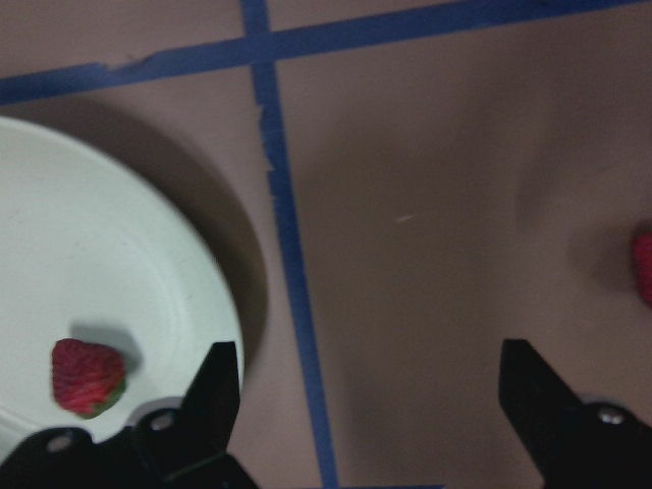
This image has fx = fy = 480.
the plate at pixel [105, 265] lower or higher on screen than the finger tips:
higher
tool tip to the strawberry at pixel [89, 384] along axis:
47mm
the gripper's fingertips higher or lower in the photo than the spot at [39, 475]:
higher
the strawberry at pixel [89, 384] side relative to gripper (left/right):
left
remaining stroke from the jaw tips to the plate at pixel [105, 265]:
55mm
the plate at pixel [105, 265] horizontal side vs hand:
left
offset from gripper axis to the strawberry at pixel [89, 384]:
124mm to the left / 37mm down
